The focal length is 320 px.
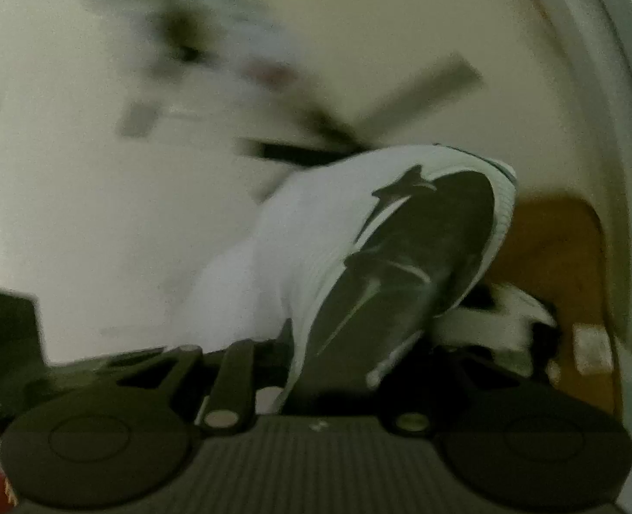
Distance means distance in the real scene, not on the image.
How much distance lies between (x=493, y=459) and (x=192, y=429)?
2.36 inches

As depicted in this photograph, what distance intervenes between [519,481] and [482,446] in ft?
0.039

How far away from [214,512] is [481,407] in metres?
0.057

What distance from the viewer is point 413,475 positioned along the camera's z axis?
4.3cm

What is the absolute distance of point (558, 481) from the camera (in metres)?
0.032

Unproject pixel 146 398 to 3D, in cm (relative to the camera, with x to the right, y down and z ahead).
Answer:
(-4.0, 3.3, 6.3)

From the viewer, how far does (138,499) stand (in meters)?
0.035

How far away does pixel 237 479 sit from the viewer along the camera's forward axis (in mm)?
43

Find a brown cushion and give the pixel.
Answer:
(555,266)

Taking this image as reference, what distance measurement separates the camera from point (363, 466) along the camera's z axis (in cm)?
4.7

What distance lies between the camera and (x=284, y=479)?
0.044m

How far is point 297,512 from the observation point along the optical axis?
0.122 feet

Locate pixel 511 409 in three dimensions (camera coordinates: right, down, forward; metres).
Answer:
(0.043, 0.034, 0.055)

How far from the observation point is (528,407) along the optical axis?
54mm

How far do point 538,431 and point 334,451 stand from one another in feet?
0.138
